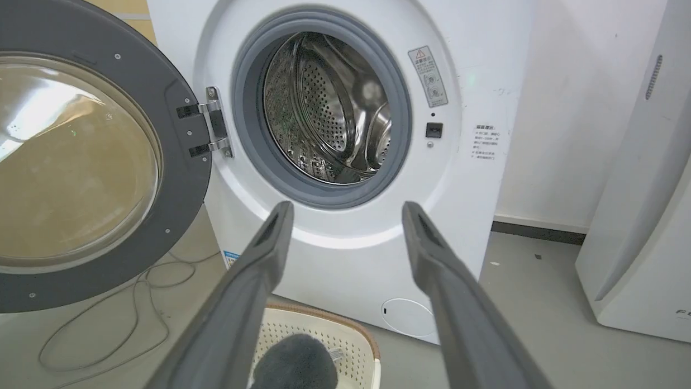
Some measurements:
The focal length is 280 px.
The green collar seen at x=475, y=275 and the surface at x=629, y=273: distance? No green collar in view, so I can't say.
Any white appliance in view? Write 1 for yes and 0 for no. 1
What is the distance between the camera and the machine seen at x=344, y=259? 557 mm
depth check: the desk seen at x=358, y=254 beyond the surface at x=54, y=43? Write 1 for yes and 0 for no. I can't spot any desk.
If you stretched a string from the surface at x=211, y=33 straight to the surface at x=130, y=118, how long would it be? 194 mm
